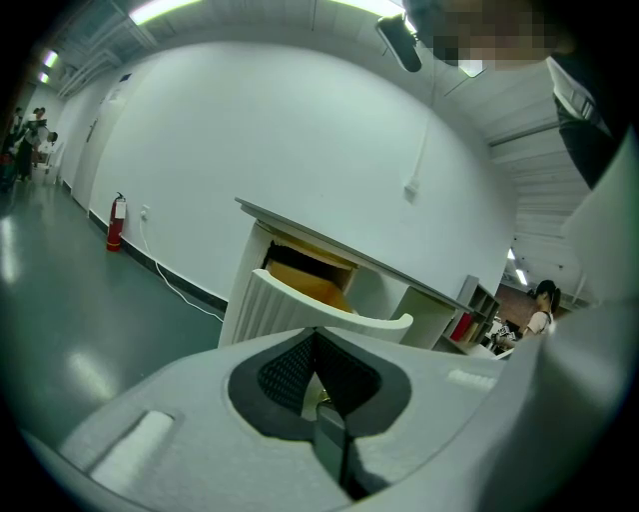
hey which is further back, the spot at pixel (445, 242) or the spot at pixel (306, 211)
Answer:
The spot at pixel (445, 242)
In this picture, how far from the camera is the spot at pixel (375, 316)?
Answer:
106.4 cm
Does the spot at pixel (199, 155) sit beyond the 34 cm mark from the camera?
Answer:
Yep
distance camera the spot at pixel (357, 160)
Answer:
84.7 cm
